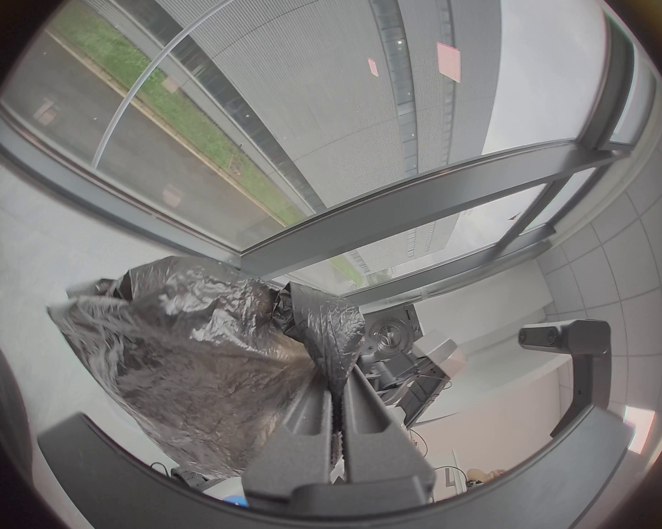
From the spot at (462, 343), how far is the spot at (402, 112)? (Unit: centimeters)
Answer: Approx. 249.4 centimeters.
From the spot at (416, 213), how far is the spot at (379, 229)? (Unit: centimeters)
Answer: Approx. 14.6 centimeters.
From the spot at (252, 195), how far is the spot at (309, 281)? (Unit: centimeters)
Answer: Approx. 91.2 centimeters.
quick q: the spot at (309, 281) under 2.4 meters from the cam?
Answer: Yes.
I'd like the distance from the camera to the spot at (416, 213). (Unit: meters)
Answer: Approx. 0.612 meters.
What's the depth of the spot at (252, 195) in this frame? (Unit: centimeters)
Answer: Approx. 57.7 centimeters.
